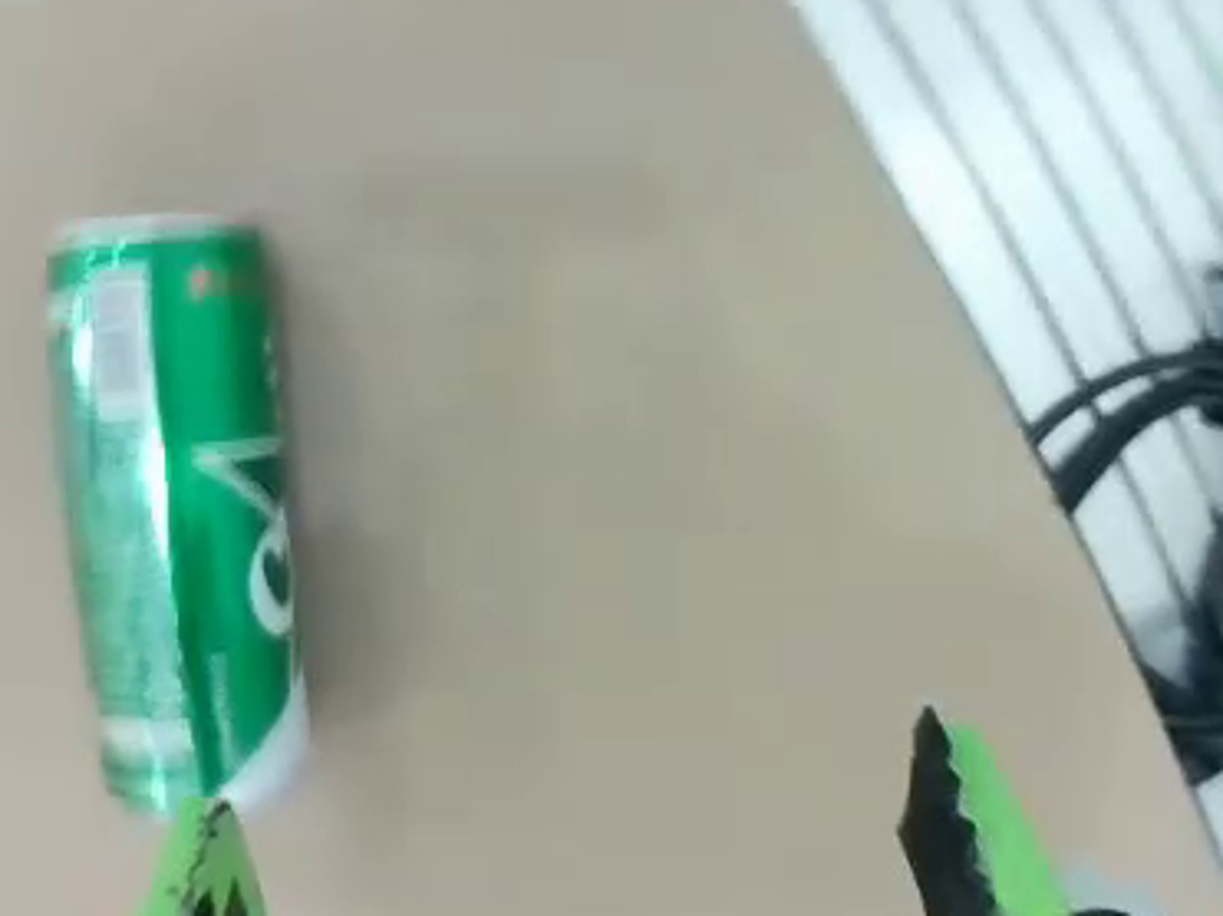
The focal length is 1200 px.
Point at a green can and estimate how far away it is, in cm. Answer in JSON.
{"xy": [159, 301], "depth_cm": 24.6}
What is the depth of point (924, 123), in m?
0.419
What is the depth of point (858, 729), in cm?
30.8
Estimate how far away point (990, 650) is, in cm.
30.5
